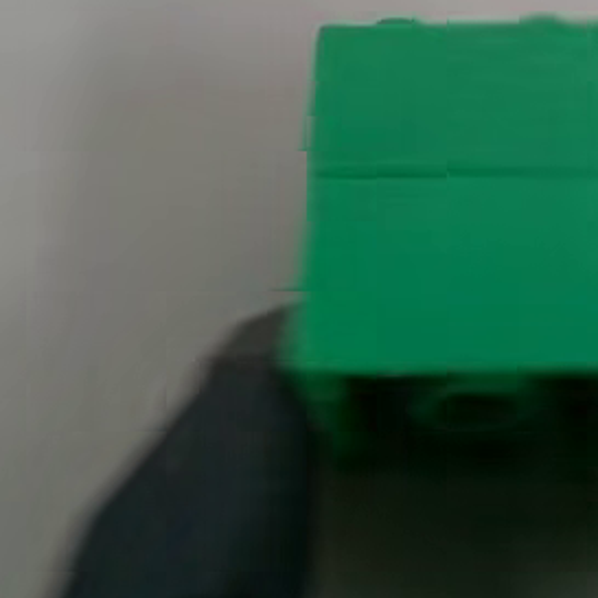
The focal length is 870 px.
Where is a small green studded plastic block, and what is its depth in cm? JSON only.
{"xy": [483, 316], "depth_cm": 7.2}
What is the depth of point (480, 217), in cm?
7.6
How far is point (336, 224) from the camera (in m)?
0.076
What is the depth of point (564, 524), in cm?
9.0
